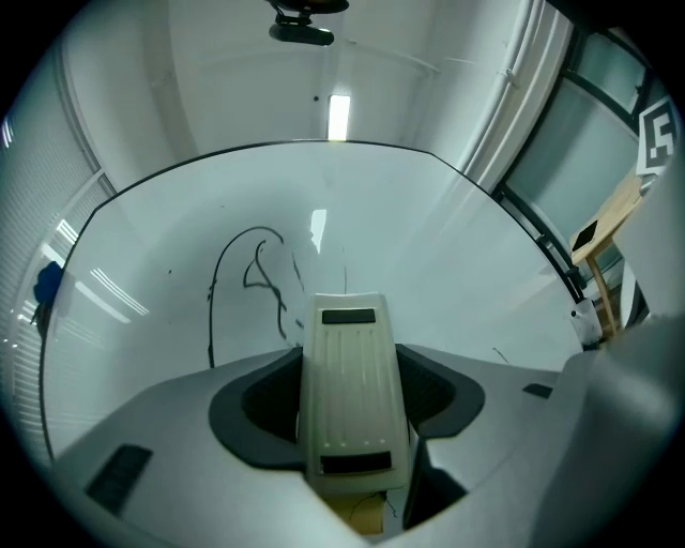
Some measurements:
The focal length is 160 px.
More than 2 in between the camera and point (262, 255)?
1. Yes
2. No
1

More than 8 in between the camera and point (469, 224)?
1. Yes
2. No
1

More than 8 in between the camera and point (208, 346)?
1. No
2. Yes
1

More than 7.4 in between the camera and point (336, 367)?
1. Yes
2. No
2

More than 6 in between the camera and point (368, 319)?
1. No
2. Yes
1

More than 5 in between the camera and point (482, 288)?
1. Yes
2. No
1

